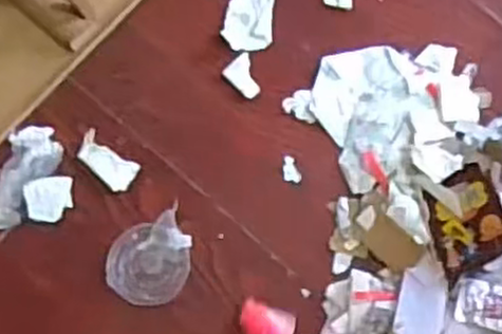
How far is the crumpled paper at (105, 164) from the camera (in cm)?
131.5
